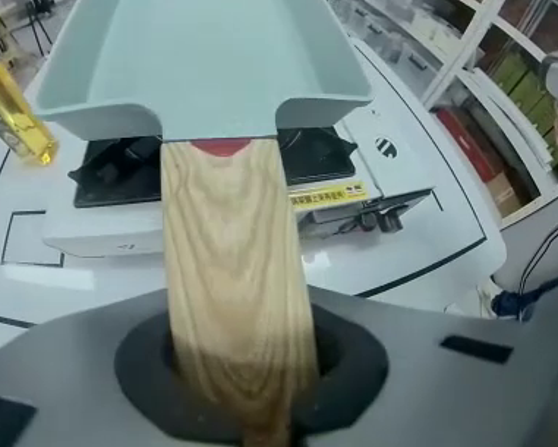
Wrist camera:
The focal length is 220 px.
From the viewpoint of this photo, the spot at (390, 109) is 384 mm away.
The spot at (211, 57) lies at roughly 106 mm from the camera.
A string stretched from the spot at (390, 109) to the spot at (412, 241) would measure 268 mm.
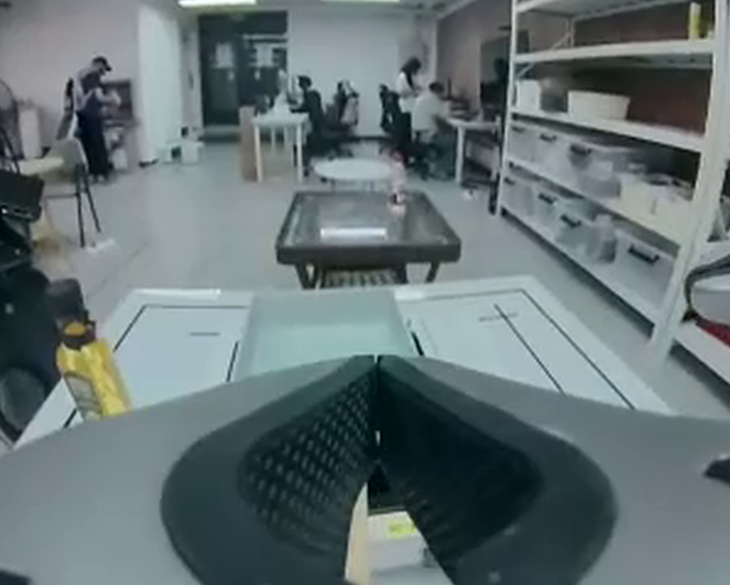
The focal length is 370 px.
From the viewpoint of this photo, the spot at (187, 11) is 4517 mm away.
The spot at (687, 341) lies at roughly 1461 mm from the camera.
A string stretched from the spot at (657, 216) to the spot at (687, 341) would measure 629 mm.
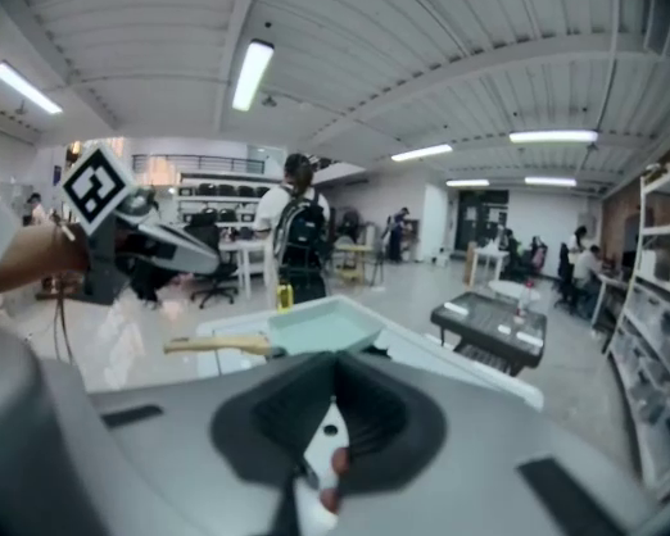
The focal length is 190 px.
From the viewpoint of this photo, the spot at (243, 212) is 3207 mm away.
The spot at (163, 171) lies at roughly 5667 mm from the camera.
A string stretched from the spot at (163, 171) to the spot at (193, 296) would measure 7254 mm.
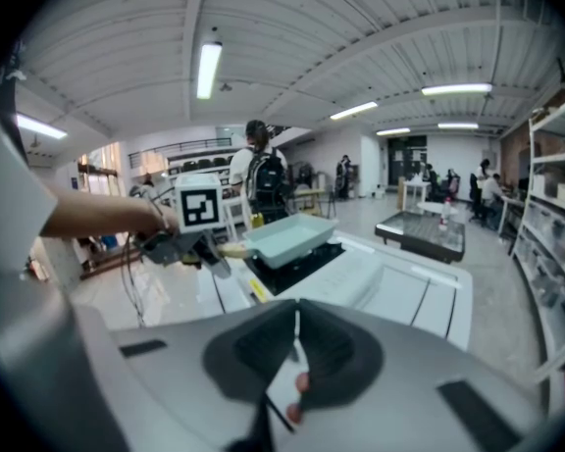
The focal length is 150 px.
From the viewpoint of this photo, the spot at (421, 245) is 684 mm away.
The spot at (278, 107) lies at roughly 2937 mm from the camera.
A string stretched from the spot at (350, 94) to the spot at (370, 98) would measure 590 mm.
